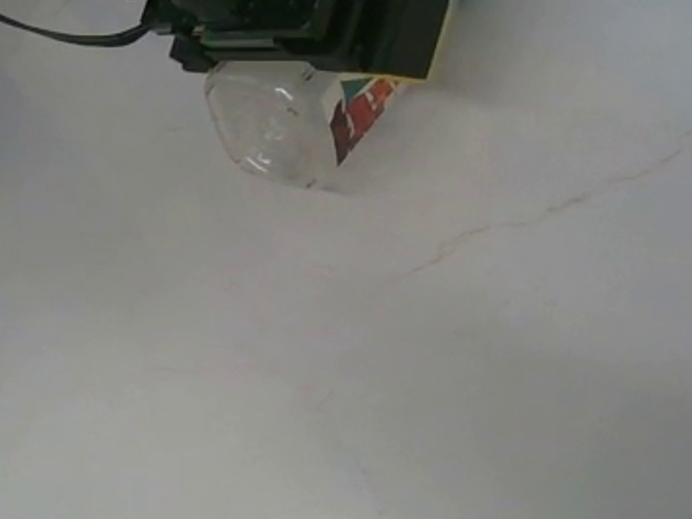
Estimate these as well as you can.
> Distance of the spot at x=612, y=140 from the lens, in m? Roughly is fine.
0.34 metres.
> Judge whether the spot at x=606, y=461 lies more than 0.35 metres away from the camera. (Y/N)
N.
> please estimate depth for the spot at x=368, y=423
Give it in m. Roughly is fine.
0.30 metres.
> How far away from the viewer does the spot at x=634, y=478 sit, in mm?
261 millimetres.
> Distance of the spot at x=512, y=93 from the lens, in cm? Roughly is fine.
38 centimetres.
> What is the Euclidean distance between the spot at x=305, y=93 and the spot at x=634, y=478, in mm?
190 millimetres.
